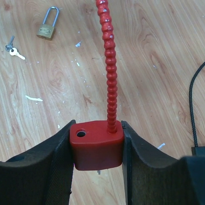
With respect to the fingers, the socket at (x=80, y=133) is located on the left.
Depth-wise, along the approach, the brass padlock at (x=47, y=26) lies in front of the fingers by 26.8 centimetres.
In the left-right direction, the brass padlock at (x=47, y=26) is displaced from the claw by 11.4 centimetres to the left.
